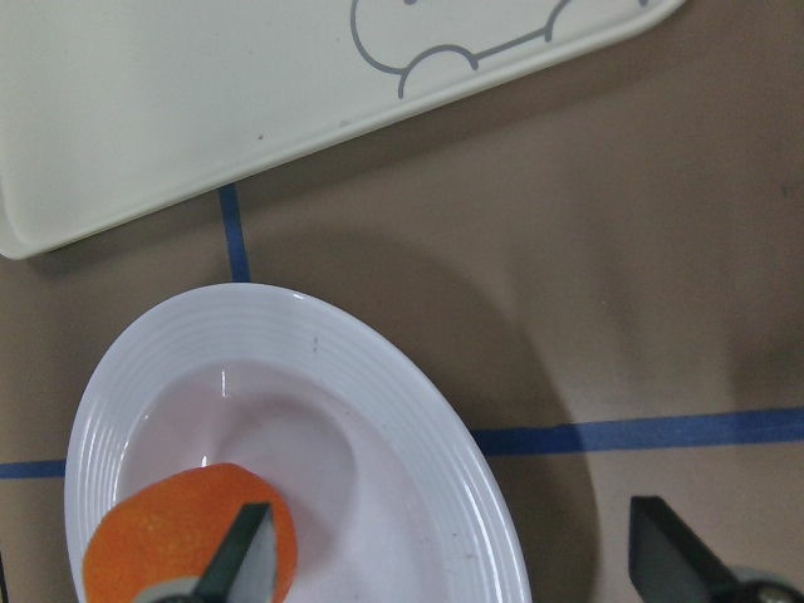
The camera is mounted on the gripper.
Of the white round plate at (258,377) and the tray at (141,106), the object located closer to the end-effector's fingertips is the white round plate.
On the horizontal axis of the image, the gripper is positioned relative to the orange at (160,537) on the right.
